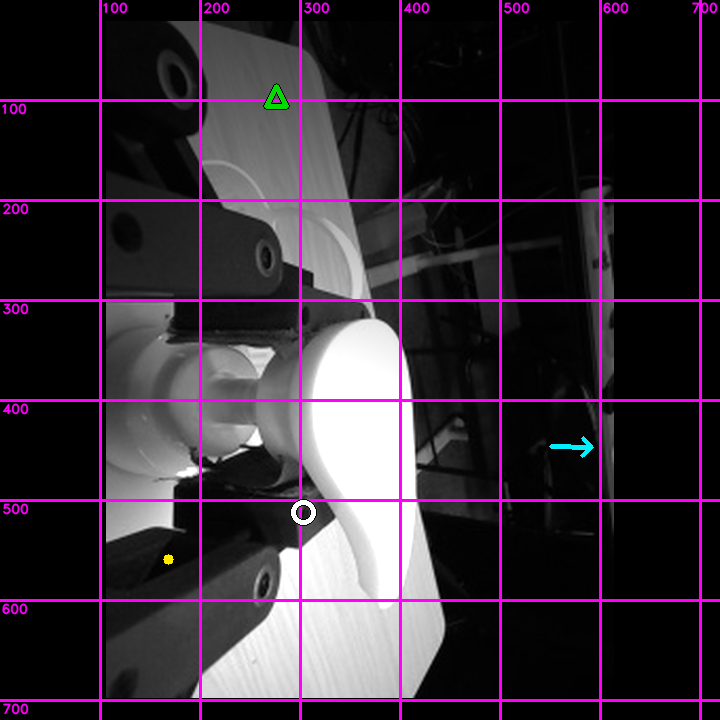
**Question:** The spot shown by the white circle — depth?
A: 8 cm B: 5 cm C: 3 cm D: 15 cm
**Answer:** A: 8 cm

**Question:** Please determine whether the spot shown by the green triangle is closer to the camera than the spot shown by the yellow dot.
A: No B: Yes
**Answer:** A: No

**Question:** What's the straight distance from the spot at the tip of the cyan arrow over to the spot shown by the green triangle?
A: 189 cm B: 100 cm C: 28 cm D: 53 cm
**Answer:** B: 100 cm

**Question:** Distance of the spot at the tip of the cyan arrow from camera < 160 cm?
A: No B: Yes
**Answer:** B: Yes

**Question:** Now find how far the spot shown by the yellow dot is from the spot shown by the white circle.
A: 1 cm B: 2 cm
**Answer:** B: 2 cm

